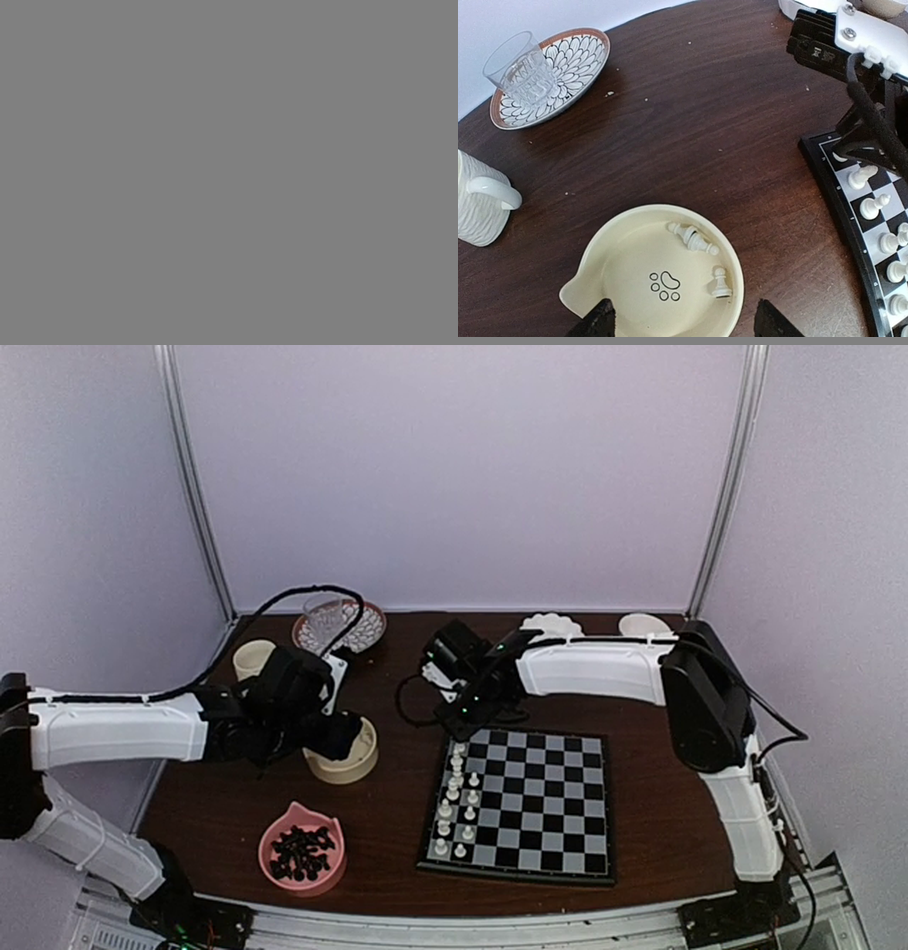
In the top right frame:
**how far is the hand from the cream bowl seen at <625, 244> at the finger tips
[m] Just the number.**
0.127

